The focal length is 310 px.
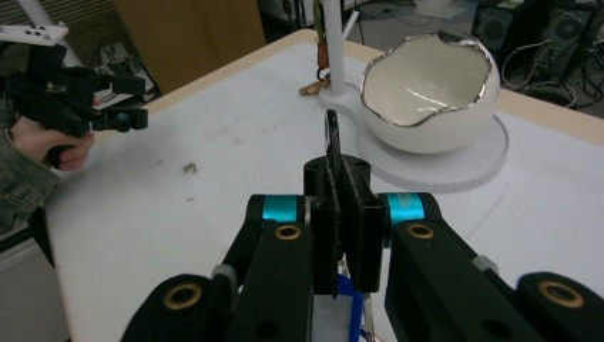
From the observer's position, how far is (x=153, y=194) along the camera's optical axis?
38.0 cm

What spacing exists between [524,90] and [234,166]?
152.5 cm

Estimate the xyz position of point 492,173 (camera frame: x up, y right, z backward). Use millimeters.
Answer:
(-3, 193, -313)

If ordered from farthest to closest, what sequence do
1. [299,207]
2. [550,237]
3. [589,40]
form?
[589,40], [550,237], [299,207]

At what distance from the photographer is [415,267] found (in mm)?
60

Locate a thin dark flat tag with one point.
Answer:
[331, 138]

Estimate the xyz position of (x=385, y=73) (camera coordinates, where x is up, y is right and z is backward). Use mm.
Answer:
(111, 95, -353)

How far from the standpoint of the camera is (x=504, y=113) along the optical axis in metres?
0.399

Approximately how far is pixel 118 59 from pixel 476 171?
2.123 metres

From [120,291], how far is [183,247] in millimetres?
67

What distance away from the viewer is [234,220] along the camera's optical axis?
1.091 feet

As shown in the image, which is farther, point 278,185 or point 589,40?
point 589,40

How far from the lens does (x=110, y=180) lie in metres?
0.412

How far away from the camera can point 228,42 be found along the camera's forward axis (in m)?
1.852

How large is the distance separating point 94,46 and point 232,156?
2309 mm

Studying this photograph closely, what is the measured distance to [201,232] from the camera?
0.327m

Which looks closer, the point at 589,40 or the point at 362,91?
the point at 362,91

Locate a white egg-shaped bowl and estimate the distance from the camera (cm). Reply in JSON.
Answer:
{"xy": [429, 93], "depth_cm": 36.1}

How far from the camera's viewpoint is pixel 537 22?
137.1cm
